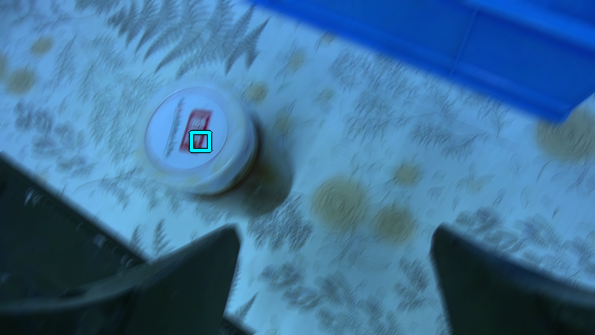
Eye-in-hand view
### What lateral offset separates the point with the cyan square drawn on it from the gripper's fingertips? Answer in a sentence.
The off-center distance of the point with the cyan square drawn on it from the gripper centerline is 6.6 cm left.

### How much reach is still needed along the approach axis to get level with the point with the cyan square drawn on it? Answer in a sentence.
Along the gripper's pointing direction, the point with the cyan square drawn on it lies ahead of the fingertips by 4.3 cm.

